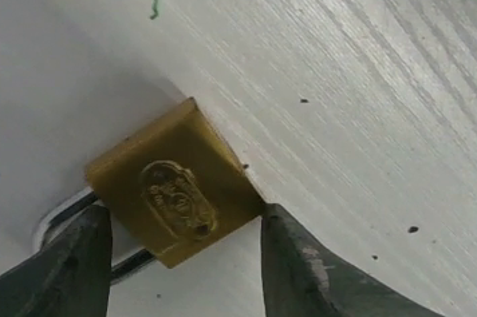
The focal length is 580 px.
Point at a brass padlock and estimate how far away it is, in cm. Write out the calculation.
Position in the image: (169, 181)
Edge pixels: (122, 223), (230, 151)
Size in pixels = √((230 - 122)² + (223 - 151)²) = 130 px
Physical size ≈ 3.3 cm
Depth = focal length · physical size / size in pixels = 580 · 3.3 / 130 = 14.7 cm
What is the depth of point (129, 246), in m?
0.16
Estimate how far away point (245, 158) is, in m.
0.15
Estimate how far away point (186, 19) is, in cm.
13.6
